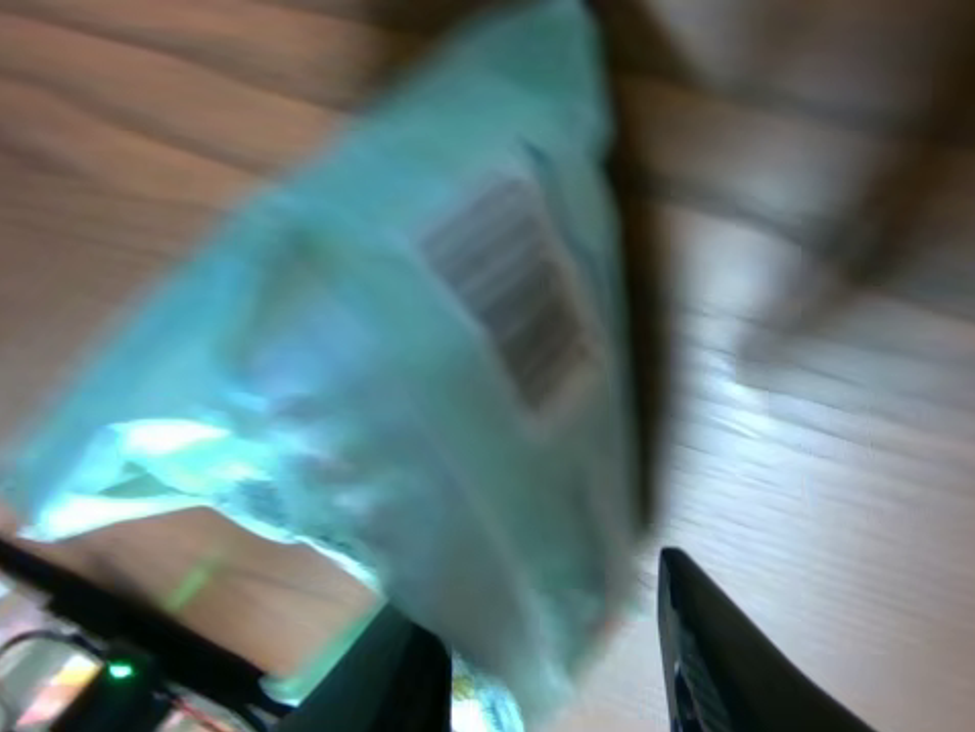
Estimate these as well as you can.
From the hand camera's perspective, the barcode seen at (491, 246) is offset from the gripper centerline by 5 cm up.
